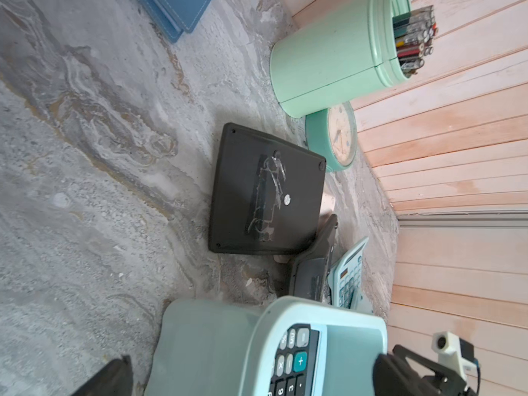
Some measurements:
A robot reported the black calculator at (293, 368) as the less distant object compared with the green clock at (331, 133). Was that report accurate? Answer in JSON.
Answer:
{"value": "yes"}
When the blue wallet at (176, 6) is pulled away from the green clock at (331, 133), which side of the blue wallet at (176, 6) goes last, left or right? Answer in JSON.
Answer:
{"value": "right"}
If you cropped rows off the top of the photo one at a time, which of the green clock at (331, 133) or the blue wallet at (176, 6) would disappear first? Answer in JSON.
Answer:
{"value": "the blue wallet"}
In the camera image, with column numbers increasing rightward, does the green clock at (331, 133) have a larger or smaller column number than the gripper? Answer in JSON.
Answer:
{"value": "larger"}
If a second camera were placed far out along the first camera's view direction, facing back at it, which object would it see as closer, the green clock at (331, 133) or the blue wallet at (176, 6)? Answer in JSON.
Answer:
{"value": "the green clock"}
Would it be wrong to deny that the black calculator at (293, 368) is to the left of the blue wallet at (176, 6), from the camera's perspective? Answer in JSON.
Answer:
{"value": "no"}
